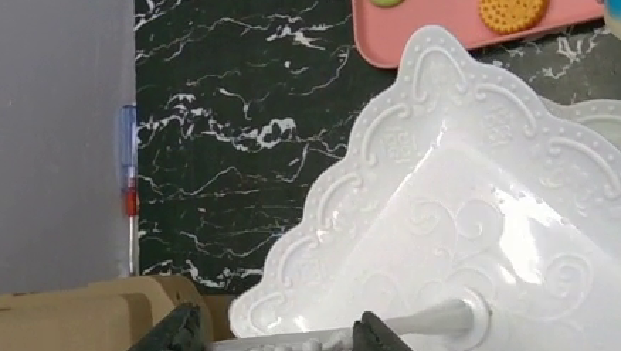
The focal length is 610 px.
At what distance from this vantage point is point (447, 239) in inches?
8.19

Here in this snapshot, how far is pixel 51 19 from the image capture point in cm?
62.3

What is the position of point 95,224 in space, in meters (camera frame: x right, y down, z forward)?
(-0.226, 0.052, 0.637)

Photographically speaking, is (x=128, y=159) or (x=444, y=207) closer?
(x=444, y=207)

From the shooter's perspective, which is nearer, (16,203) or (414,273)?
(414,273)

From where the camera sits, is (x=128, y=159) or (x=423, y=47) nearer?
(x=423, y=47)

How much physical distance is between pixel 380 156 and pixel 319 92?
34.1 centimetres

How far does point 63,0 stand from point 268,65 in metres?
0.231

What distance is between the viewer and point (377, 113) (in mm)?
221

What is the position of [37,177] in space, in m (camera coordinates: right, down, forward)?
(-0.266, 0.002, 0.590)

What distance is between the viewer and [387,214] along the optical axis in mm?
220

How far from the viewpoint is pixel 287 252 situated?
23.7cm

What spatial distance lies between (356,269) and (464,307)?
42 millimetres

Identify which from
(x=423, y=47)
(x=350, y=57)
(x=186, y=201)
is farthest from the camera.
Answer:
(x=186, y=201)

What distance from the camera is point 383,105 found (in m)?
0.220

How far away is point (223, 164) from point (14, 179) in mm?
196

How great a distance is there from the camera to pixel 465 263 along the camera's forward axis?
0.668ft

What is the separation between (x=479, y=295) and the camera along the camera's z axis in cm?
19.9

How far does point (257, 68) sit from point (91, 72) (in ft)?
0.625

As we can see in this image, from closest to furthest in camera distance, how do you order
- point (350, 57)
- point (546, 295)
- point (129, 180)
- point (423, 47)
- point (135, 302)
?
1. point (546, 295)
2. point (423, 47)
3. point (135, 302)
4. point (350, 57)
5. point (129, 180)

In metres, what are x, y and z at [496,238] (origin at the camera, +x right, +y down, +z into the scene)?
(0.060, 0.021, 0.198)

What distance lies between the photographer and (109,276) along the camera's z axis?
642 mm
